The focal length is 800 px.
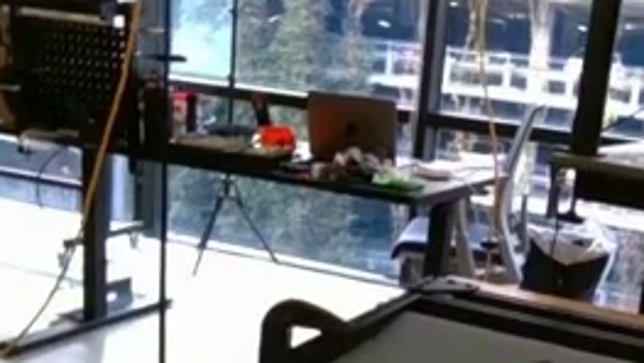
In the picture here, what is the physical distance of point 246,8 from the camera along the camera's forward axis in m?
3.73

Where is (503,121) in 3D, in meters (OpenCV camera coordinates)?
(0.777, -0.261, 3.381)

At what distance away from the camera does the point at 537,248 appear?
3022 millimetres

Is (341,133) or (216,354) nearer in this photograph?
(341,133)

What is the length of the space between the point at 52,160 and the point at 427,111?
170.3 cm

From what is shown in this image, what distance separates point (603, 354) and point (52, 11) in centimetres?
207.0

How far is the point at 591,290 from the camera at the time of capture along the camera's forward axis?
9.801ft

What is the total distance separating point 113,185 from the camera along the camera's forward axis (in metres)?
2.82

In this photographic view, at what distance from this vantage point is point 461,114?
345.5 centimetres

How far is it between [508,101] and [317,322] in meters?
2.81

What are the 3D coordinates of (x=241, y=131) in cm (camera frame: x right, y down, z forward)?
(-23.7, -15.0, 261.8)

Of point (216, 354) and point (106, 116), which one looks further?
point (216, 354)

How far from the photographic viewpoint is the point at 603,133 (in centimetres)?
119.9

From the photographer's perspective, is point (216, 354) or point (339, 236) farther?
point (339, 236)

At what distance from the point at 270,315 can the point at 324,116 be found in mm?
1796

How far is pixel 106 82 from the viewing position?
2332 millimetres

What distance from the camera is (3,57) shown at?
8.317ft

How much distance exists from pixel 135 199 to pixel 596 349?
2625mm

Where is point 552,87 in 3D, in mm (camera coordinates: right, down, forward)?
(961, -401, 3271)

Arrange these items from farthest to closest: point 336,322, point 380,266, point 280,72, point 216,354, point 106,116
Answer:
point 280,72 > point 380,266 > point 216,354 > point 106,116 > point 336,322

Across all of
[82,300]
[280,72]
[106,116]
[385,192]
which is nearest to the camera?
[385,192]

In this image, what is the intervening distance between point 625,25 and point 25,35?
190.5 centimetres

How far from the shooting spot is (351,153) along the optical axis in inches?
92.82
